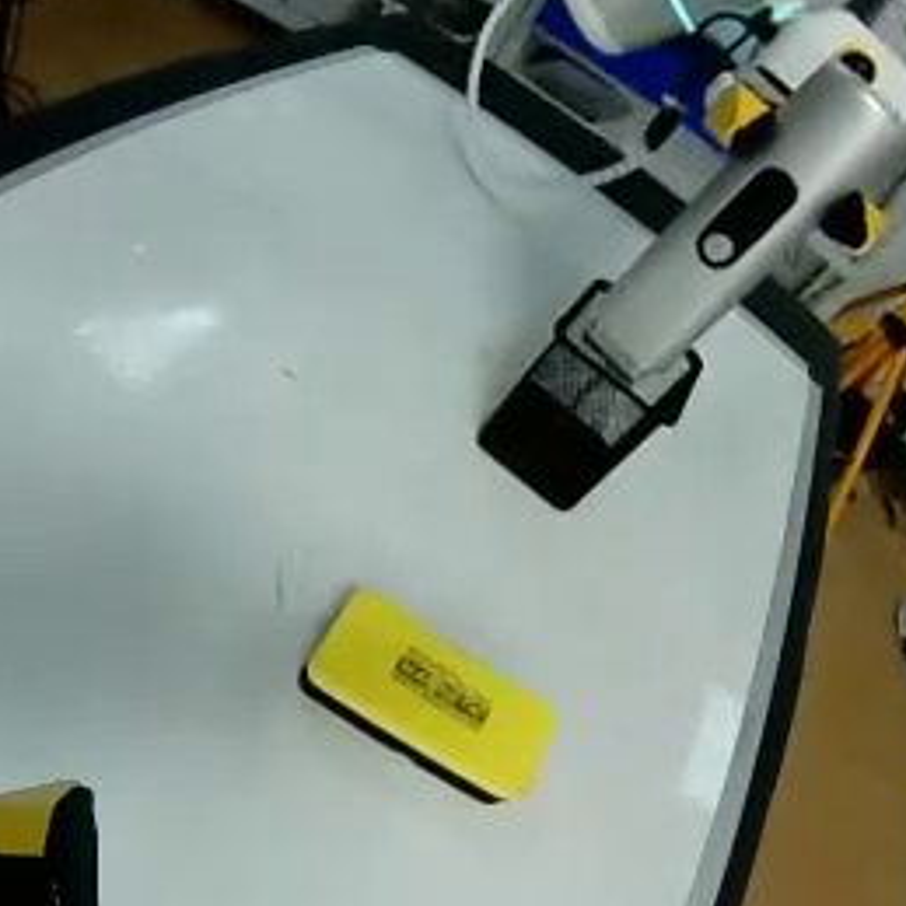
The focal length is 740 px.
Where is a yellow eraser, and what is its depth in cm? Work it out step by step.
Position in the image: (404, 683)
Edge pixels: (329, 634), (539, 767)
Size in pixels = sqrt((539 - 329)**2 + (767 - 634)**2) = 249 px
Physical size ~ 10.8 cm
Depth = focal length * physical size / size in pixels = 740 * 10.8 / 249 = 32.1 cm
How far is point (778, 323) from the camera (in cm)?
74.0
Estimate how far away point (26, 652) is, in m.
0.249
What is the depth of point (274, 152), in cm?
49.5
